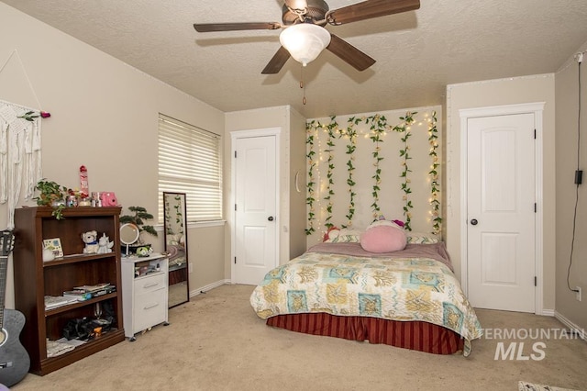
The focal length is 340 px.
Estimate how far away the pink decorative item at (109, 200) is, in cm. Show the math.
Edge pixels: (99, 199), (117, 199)
Actual size ≈ 15.0 cm
Size in the image = 117 - 99 = 18 px
Depth = focal length · actual size / size in the image = 340 · 15.0 / 18 = 283.3 cm
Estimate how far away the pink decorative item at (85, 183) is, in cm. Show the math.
Edge pixels: (83, 164), (85, 197)
Actual size ≈ 26.5 cm
Size in the image = √((85 - 83)² + (197 - 164)²) = 33 px
Depth = focal length · actual size / size in the image = 340 · 26.5 / 33 = 273.0 cm
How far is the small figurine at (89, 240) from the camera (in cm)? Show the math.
Edge pixels: (90, 230), (90, 253)
Actual size ≈ 18.6 cm
Size in the image = 253 - 230 = 23 px
Depth = focal length · actual size / size in the image = 340 · 18.6 / 23 = 275.0 cm
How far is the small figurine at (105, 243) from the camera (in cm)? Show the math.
Edge pixels: (104, 232), (104, 253)
Actual size ≈ 17.1 cm
Size in the image = 253 - 232 = 21 px
Depth = focal length · actual size / size in the image = 340 · 17.1 / 21 = 276.9 cm
